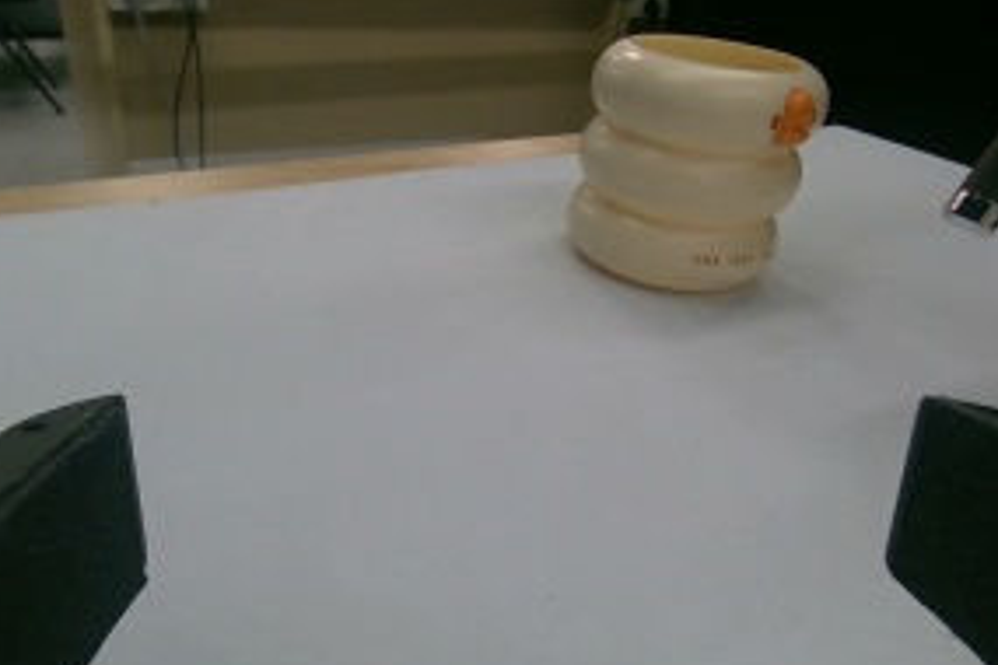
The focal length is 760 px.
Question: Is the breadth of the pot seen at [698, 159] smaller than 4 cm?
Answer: No.

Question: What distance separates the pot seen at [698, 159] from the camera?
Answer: 32.5 cm.

